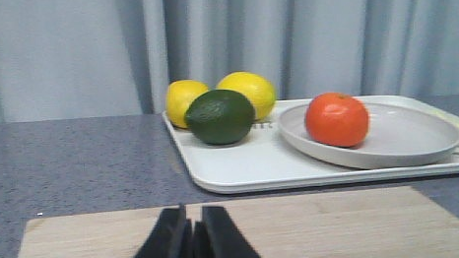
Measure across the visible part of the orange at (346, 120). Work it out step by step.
Physical size ≈ 6.8 cm
Opposite edges: (306, 113), (368, 125)
Apparent size = √((368 - 306)² + (125 - 113)²) = 63 px
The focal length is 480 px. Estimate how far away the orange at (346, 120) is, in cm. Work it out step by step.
Depth = focal length · physical size / apparent size = 480 · 6.8 / 63 = 51.8 cm
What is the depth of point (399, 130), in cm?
61.2
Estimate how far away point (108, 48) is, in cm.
66.9
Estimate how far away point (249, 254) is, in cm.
9.4
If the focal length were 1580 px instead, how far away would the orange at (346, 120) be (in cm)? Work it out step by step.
Depth = focal length · physical size / apparent size = 1580 · 6.8 / 63 = 170.5 cm
